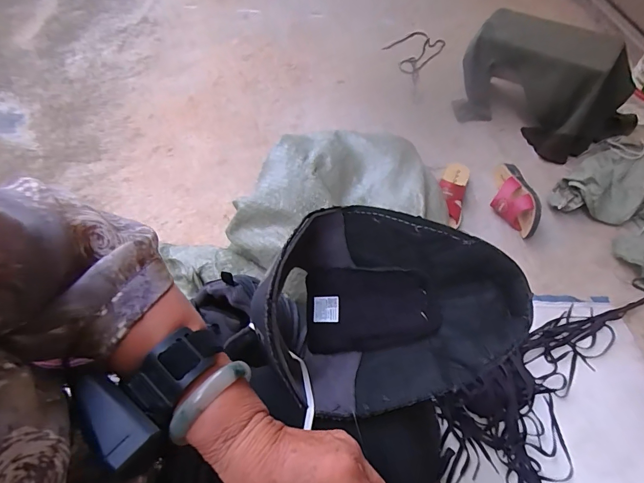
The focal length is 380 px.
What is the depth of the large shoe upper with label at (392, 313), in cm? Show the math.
Endpoints: (251, 313), (533, 313)
True size ~ 26.8 cm
Size in the image = 533 - 251 = 282 px
Depth = focal length * true size / size in the image = 380 * 26.8 / 282 = 36.1 cm
